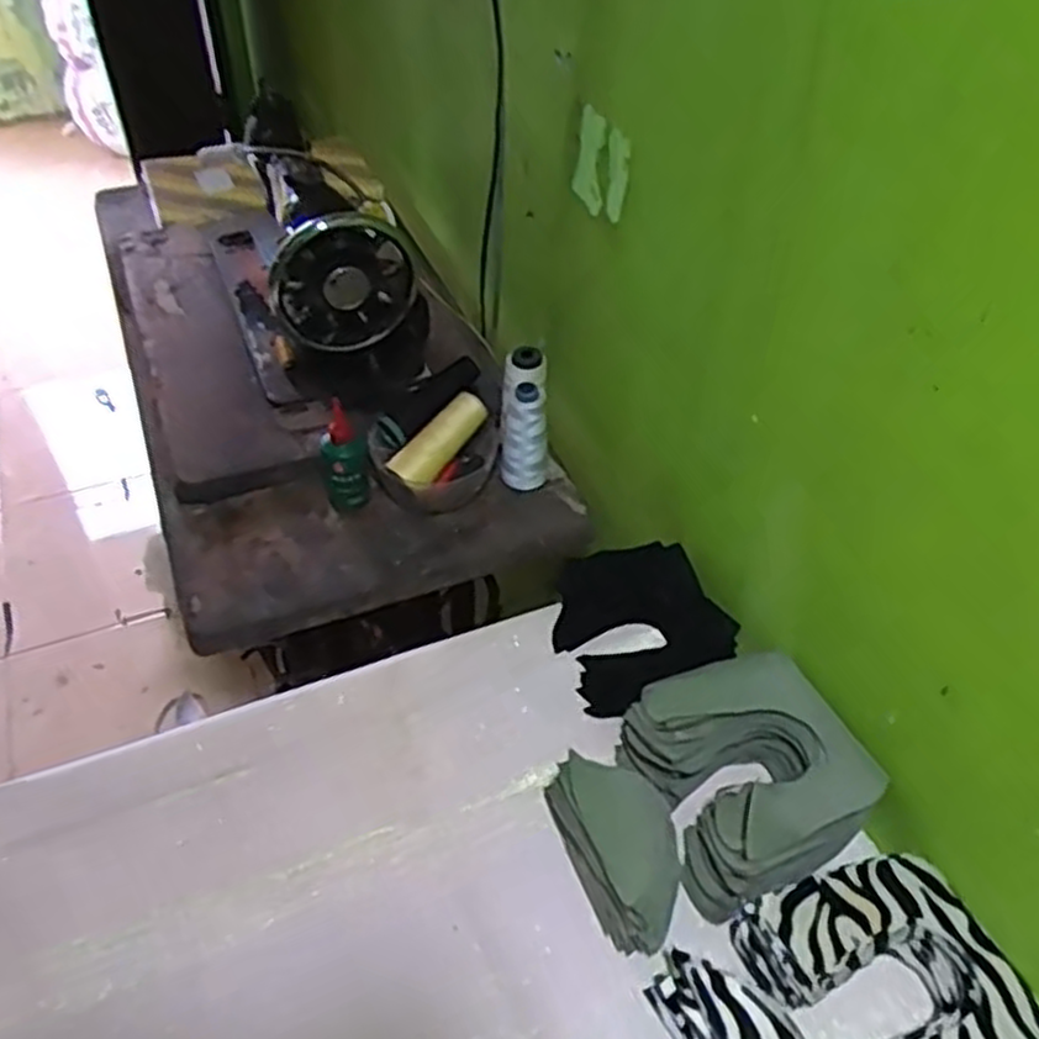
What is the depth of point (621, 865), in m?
0.581
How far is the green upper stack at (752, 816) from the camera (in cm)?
65.7
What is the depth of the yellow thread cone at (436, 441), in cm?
87.3
